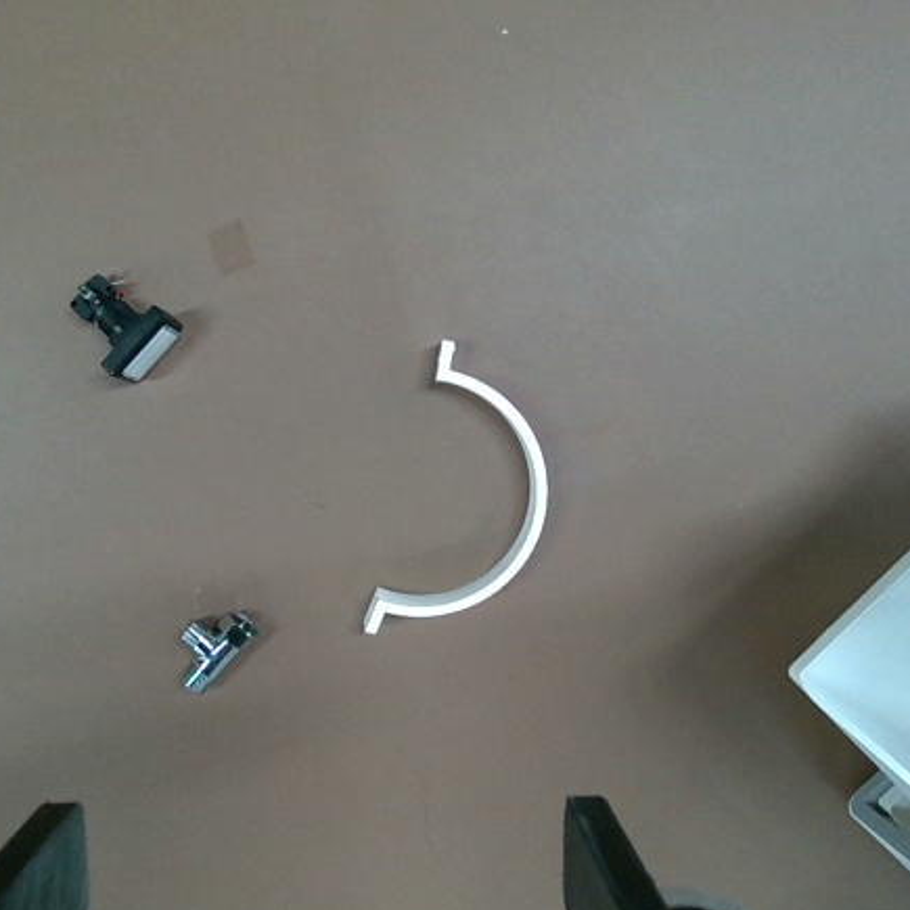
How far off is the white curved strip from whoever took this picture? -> 52.5cm
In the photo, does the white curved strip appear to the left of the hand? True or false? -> false
